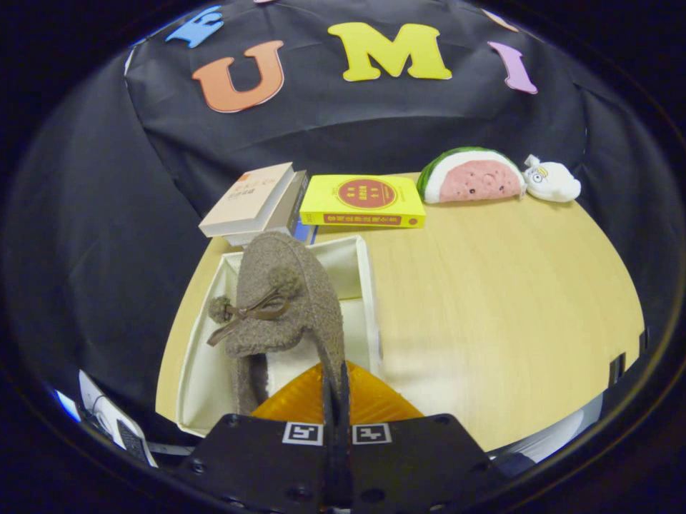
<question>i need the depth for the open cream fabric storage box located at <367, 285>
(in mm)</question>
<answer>212 millimetres.</answer>
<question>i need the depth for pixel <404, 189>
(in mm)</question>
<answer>524 millimetres.</answer>
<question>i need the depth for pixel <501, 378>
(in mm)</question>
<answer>216 millimetres.</answer>
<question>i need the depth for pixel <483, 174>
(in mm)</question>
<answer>445 millimetres.</answer>
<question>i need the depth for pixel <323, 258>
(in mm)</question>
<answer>270 millimetres.</answer>
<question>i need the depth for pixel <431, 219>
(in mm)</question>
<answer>491 millimetres.</answer>
